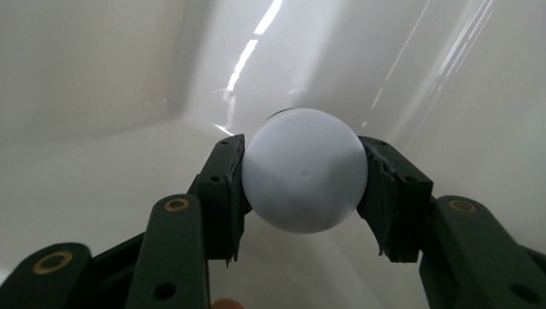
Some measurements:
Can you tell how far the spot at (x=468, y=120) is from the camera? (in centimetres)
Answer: 15.6
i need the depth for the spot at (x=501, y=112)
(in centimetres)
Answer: 15.0
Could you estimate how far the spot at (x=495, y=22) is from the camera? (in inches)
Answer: 5.5
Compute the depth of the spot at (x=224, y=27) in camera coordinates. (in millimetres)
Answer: 160
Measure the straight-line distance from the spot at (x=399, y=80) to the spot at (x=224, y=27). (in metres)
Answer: 0.104
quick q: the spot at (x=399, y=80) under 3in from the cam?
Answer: No.
